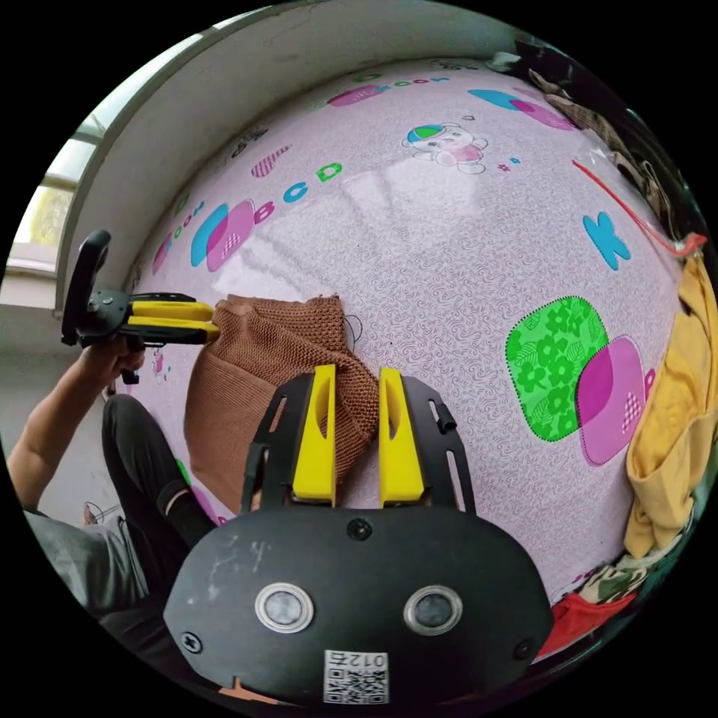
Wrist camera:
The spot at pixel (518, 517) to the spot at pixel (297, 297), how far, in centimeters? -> 33.2 centimeters
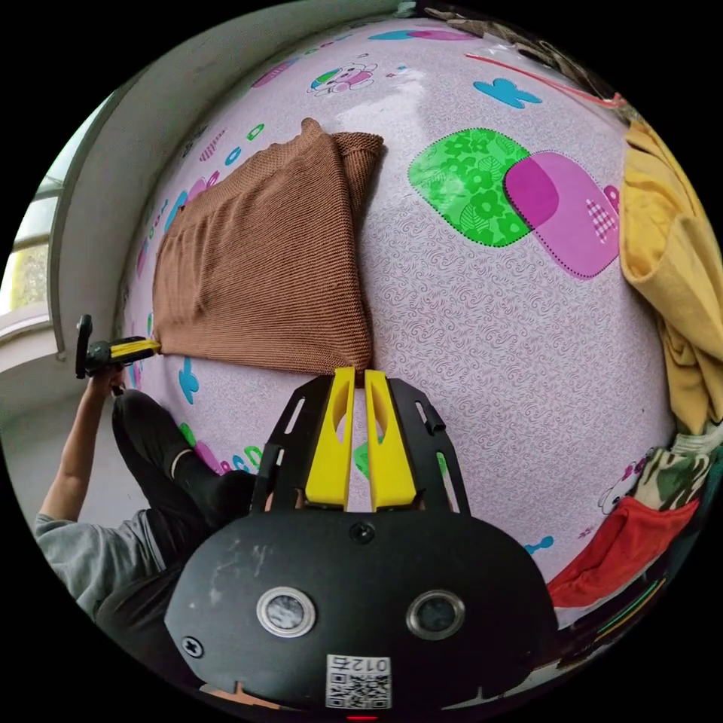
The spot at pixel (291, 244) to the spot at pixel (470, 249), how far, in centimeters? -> 15.4 centimeters
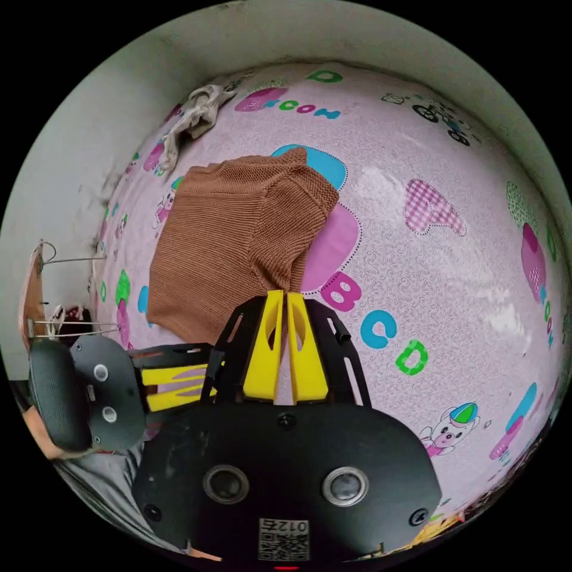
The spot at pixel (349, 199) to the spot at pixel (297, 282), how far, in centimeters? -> 12.8 centimeters
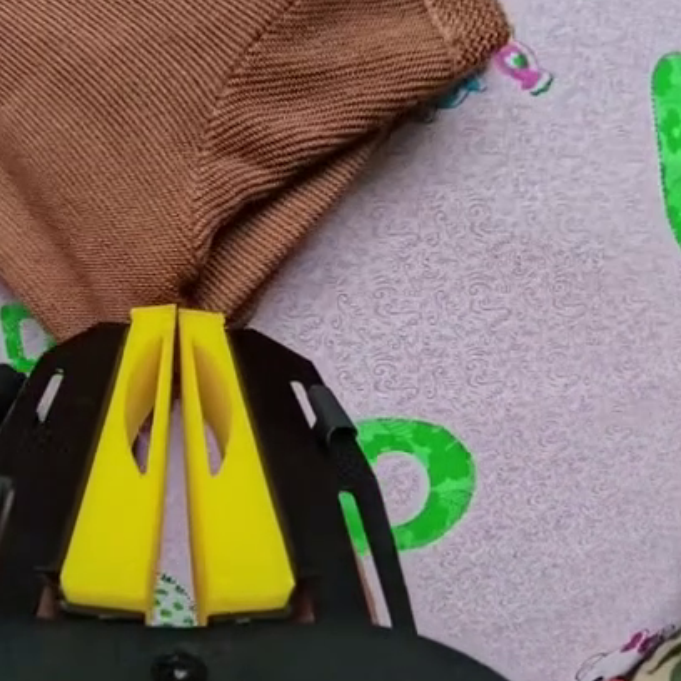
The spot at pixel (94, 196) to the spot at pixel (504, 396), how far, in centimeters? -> 21.9 centimeters
